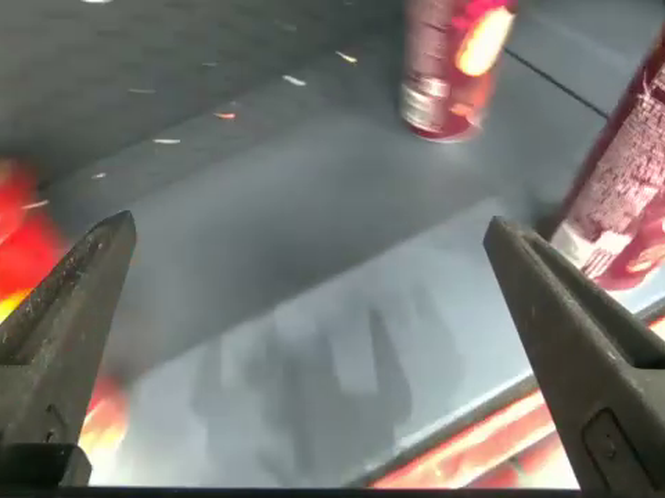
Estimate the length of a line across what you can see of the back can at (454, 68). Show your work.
Physical size ≈ 6.5 cm
Edges: (404, 65), (493, 71)
Apparent size = √((493 − 404)² + (71 − 65)²) = 89 px
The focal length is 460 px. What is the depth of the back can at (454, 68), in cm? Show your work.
Depth = focal length × physical size ÷ apparent size = 460 × 6.5 ÷ 89 = 33.6 cm
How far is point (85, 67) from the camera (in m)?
0.315
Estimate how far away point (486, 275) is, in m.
0.320
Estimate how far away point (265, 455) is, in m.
0.278
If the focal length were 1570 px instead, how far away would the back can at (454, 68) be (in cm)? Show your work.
Depth = focal length × physical size ÷ apparent size = 1570 × 6.5 ÷ 89 = 114.7 cm
